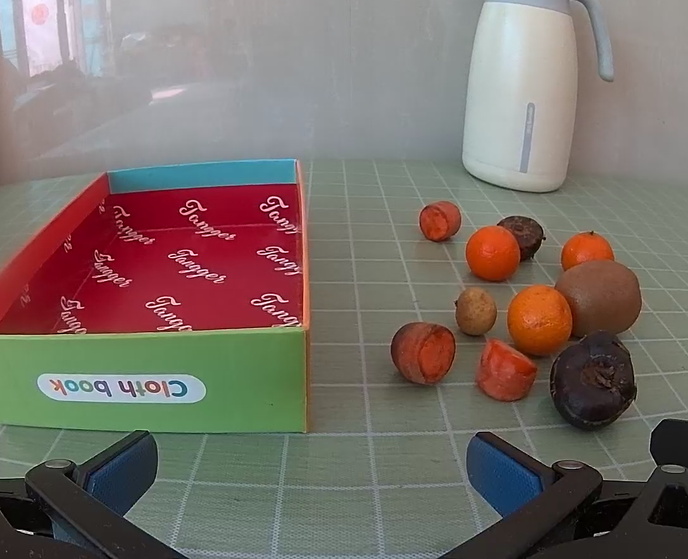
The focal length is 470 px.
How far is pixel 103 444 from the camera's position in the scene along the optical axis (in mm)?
180

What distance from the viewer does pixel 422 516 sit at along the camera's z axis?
0.158m

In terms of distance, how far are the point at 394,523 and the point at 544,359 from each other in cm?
13.5

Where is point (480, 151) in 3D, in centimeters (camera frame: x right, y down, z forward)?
(15.0, -14.2, 49.3)

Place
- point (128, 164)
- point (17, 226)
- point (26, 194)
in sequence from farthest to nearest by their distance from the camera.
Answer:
1. point (128, 164)
2. point (26, 194)
3. point (17, 226)

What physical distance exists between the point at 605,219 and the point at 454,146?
0.226 metres

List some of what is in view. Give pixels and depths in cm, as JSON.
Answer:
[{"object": "box", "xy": [137, 353], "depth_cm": 16.5}]

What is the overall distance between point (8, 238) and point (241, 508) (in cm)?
38.5

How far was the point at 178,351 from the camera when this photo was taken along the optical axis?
0.166m

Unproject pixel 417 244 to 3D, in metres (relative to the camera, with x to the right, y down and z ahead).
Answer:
(0.057, -0.028, 0.367)

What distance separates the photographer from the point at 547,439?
0.634 feet

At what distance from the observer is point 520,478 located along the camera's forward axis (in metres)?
0.100

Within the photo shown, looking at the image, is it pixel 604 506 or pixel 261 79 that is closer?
pixel 604 506

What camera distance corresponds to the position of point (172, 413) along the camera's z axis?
0.182 meters

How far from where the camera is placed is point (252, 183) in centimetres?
36.9

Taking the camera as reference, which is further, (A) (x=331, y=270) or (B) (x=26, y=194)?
(B) (x=26, y=194)

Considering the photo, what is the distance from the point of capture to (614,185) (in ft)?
1.774

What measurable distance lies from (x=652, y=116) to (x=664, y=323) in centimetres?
44.2
